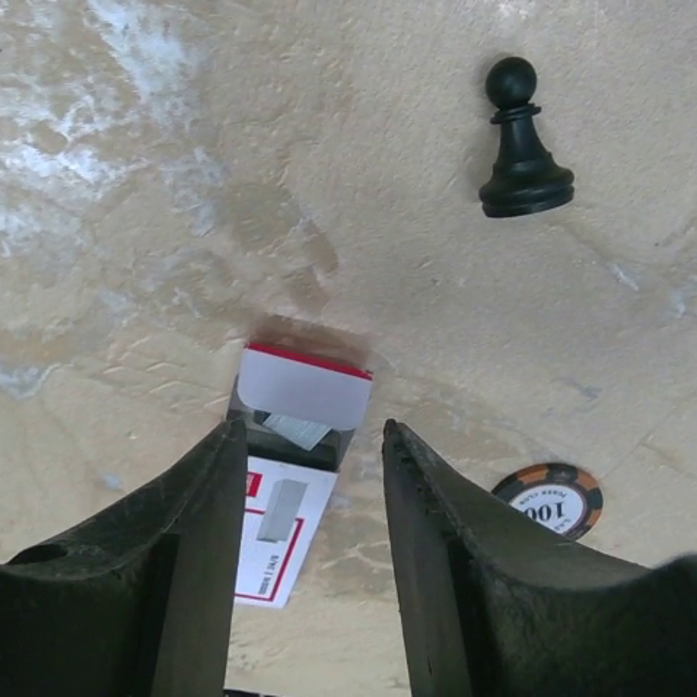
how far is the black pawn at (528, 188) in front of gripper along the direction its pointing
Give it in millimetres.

~39 mm

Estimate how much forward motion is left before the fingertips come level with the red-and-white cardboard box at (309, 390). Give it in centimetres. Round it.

~3 cm

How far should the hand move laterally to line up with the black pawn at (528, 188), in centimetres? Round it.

5 cm right

